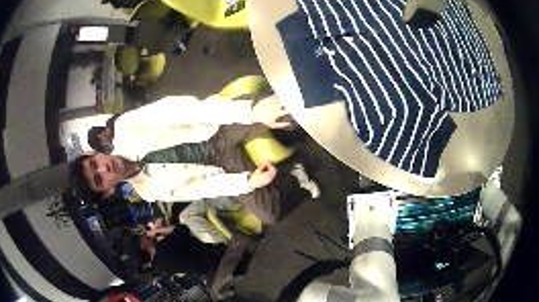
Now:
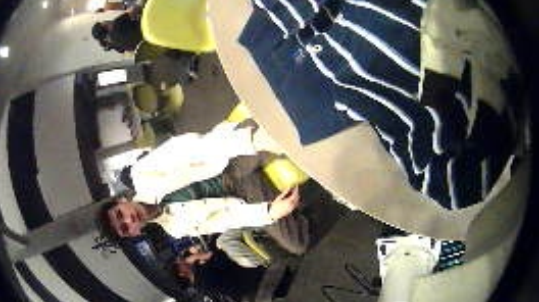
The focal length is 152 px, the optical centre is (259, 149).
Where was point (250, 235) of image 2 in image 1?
[214, 213]
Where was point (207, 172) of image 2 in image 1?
[193, 137]
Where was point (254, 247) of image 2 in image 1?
[217, 224]
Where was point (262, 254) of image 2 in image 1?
[224, 231]
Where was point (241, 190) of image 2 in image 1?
[222, 160]
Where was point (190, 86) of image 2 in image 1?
[177, 57]
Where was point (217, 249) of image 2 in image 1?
[179, 224]
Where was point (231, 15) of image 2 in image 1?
[273, 6]
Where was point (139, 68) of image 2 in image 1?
[123, 30]
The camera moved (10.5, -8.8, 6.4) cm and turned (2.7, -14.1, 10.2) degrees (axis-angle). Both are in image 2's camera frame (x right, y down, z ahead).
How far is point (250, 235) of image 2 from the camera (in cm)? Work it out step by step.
Match in image 1: (214, 213)
Lens distortion: too large to triangulate
Estimated depth ≈ 120.2 cm
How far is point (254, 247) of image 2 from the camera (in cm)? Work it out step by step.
Match in image 1: (217, 224)
Lens distortion: too large to triangulate
Estimated depth ≈ 113.5 cm
